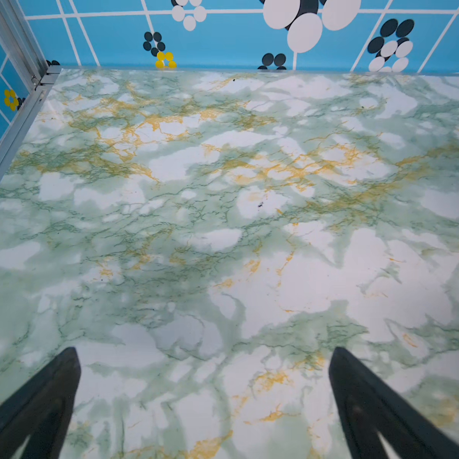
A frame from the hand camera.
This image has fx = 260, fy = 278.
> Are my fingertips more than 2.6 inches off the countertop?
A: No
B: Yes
B
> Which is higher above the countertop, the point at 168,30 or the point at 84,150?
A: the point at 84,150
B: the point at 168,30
B
